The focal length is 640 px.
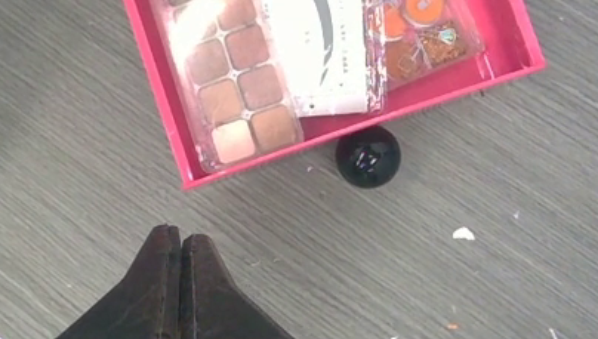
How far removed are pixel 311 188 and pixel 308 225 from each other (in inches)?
0.75

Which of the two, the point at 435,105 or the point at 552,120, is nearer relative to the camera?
the point at 435,105

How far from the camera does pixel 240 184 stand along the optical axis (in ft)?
1.10

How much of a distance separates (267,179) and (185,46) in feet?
0.26

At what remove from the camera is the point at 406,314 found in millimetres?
334

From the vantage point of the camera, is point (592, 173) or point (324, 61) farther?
point (592, 173)

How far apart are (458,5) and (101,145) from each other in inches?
7.65

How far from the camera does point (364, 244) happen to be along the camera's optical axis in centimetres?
33.6

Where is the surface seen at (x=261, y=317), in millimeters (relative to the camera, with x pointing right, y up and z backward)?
(-6, -21, -93)

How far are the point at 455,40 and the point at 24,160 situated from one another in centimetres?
23.1

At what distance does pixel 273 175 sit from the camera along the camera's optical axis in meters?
0.34

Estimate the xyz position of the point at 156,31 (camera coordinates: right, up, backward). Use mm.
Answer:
(-71, 69, -312)

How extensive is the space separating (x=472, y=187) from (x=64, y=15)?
0.769 feet

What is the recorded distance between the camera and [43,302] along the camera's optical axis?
0.33 metres

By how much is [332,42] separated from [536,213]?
0.13 meters

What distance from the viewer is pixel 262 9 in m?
0.32

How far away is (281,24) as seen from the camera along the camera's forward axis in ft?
1.06

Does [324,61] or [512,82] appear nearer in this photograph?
[324,61]

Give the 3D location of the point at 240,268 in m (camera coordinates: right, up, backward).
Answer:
(-0.031, -0.051, -0.332)

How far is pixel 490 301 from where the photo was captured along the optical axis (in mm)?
336

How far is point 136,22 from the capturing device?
298mm
